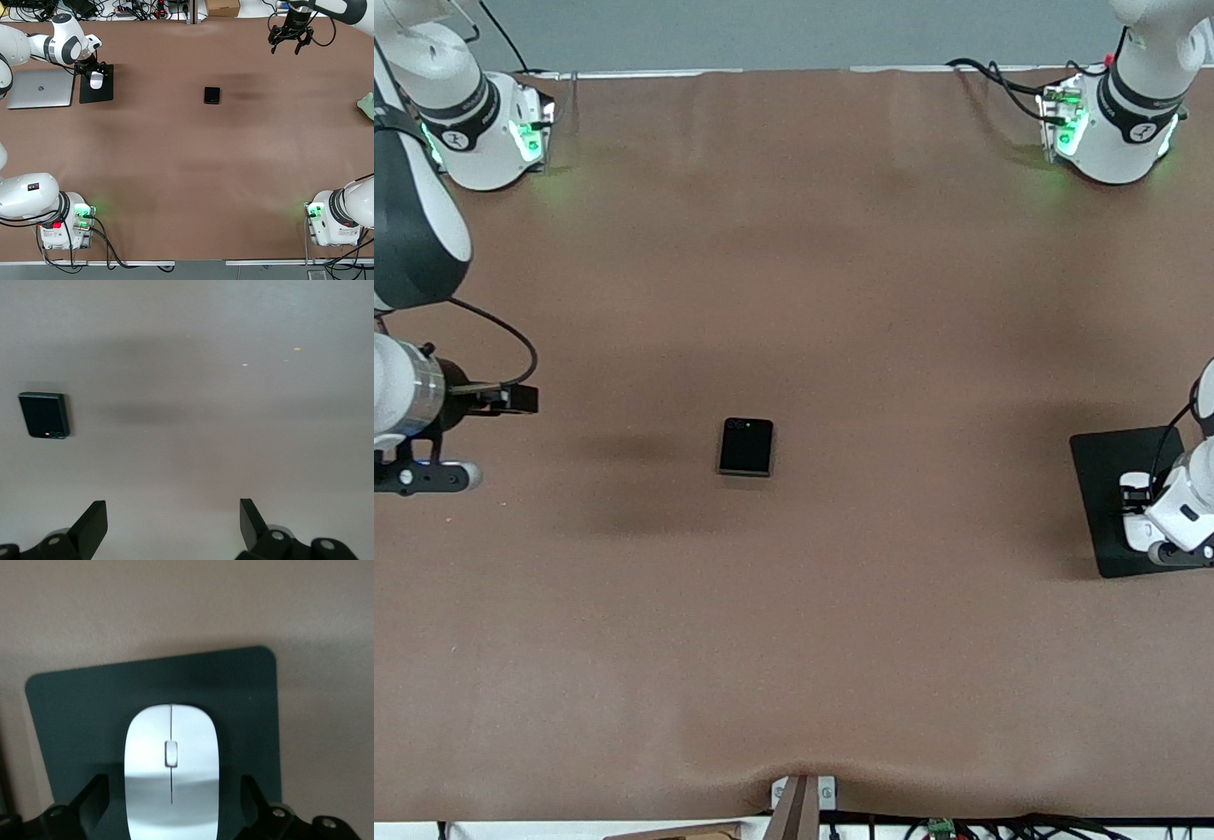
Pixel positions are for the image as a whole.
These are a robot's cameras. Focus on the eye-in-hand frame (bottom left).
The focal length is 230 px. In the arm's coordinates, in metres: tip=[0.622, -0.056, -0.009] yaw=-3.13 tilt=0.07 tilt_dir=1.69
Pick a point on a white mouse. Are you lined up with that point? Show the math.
White mouse: at (172, 758)
Where the gripper would land: (174, 787)
Offset right in the picture ≈ 0.001 m
Offset up in the picture ≈ 0.033 m
Picture right, in the arm's axes = (cos(yaw), sin(yaw)) = (cos(-3.13), sin(-3.13)) = (-1.000, -0.012)
Picture up, in the arm's axes = (-sin(yaw), cos(yaw)) = (0.012, -1.000)
Move = offset right · picture right + offset up · picture up = 0.001 · (-1.000, -0.012) + 0.033 · (0.012, -1.000) = (-0.001, -0.033) m
Goal = tip + move = (0.622, -0.056) + (-0.001, -0.033) = (0.621, -0.089) m
Length of the move = √((-0.001)² + (-0.033)²) = 0.033 m
Lined up (within 0.02 m)? 0.033 ≥ 0.02, so no
